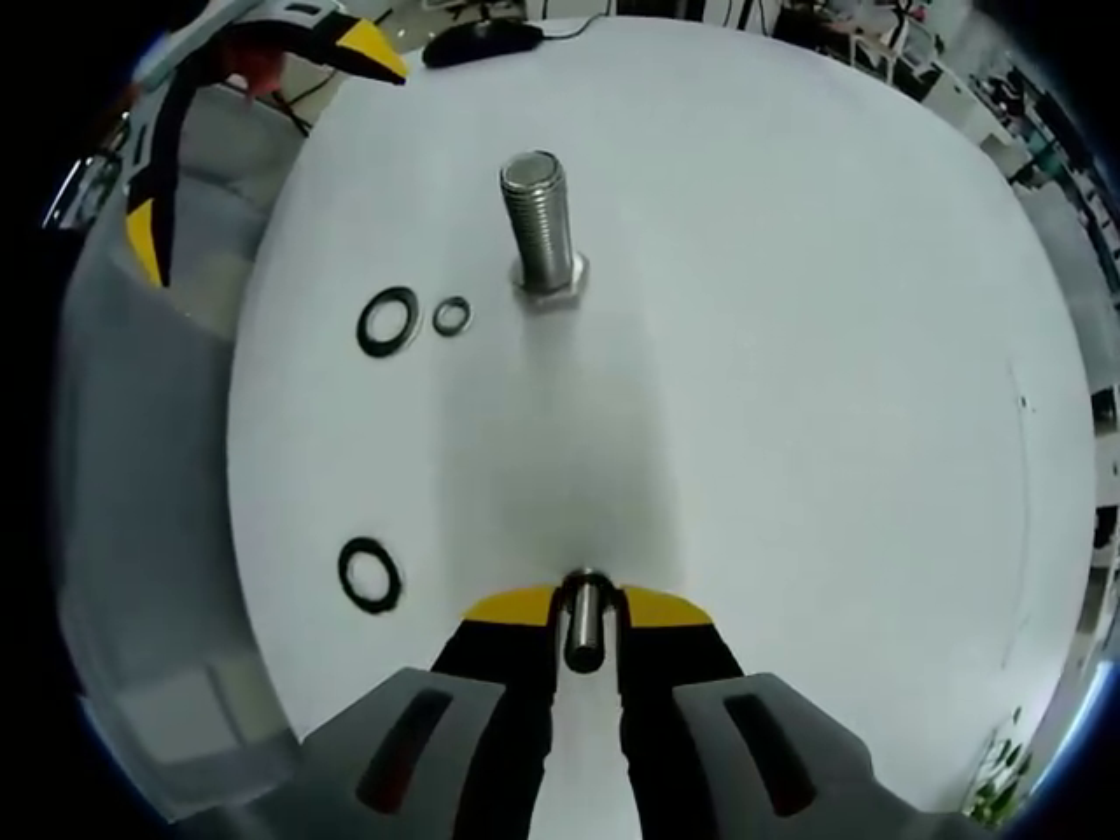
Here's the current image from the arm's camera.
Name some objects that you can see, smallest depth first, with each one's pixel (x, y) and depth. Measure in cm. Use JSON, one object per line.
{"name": "silver metal bolt", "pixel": [534, 182], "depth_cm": 8.6}
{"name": "black ring washer", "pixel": [357, 545], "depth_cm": 13.8}
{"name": "black ring washer", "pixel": [408, 298], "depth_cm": 15.5}

